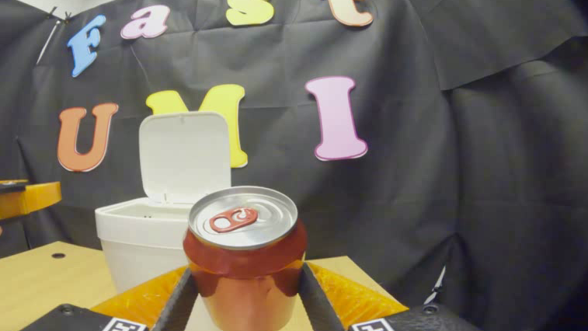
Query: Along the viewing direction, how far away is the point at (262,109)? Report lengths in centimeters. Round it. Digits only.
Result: 78
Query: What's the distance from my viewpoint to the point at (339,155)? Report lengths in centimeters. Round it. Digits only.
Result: 75
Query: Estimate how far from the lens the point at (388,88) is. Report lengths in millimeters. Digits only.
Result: 771
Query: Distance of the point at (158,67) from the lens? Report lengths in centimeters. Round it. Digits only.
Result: 76
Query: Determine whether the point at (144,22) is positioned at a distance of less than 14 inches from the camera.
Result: No
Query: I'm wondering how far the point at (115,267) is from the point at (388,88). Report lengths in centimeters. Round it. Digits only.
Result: 91
